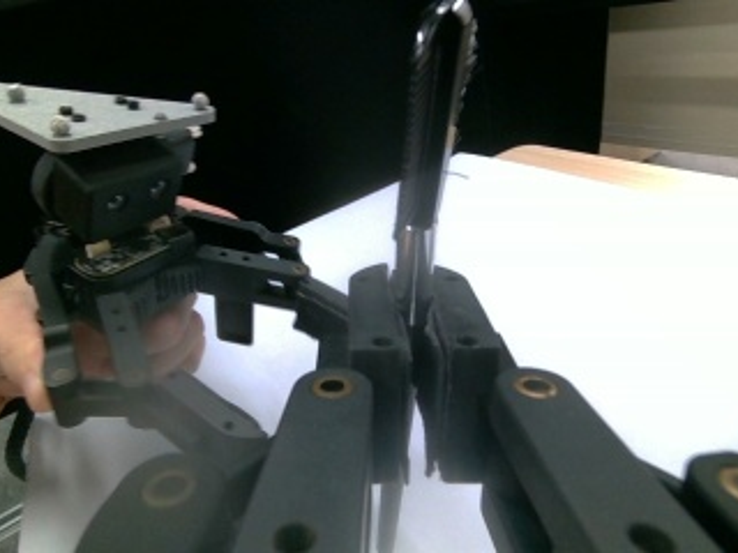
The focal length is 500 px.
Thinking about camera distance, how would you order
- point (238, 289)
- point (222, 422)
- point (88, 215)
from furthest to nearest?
point (238, 289), point (88, 215), point (222, 422)

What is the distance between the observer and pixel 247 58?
2.687 ft

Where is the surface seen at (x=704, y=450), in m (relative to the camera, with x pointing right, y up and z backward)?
(0.145, -0.075, -0.219)

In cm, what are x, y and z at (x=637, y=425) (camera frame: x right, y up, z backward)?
(12.6, -7.0, -23.6)

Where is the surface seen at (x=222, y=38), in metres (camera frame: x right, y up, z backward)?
(-0.234, 0.381, -0.790)

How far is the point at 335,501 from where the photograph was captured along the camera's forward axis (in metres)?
0.05

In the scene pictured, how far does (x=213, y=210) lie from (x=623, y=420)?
0.735 ft

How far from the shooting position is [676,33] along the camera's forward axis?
4.332 ft

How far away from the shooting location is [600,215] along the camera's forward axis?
1.343ft

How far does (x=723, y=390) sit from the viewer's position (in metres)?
0.24

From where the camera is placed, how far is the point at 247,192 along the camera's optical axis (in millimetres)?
889

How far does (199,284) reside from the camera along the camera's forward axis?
216mm

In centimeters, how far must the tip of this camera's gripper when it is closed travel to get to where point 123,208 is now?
13.4

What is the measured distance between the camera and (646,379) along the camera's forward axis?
258 millimetres

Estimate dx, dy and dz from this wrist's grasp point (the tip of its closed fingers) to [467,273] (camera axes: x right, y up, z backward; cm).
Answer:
(6.8, 0.9, -27.1)

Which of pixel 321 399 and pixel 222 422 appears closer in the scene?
pixel 321 399

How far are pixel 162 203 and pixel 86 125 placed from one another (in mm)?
43

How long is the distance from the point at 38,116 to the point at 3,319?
9.4cm

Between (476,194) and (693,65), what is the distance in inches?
47.60

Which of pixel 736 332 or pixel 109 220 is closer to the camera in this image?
pixel 109 220

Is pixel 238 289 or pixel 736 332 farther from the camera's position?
pixel 736 332

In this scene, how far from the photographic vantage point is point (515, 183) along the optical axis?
50.1 centimetres

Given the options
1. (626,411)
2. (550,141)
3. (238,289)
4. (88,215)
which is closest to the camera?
(88,215)

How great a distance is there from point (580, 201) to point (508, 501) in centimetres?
41.5

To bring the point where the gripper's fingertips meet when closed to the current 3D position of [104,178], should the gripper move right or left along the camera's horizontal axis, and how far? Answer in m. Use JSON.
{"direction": "left", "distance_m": 0.103}

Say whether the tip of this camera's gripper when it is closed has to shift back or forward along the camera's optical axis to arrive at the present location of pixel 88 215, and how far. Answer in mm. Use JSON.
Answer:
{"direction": "forward", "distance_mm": 69}

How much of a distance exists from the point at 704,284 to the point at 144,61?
76.9cm
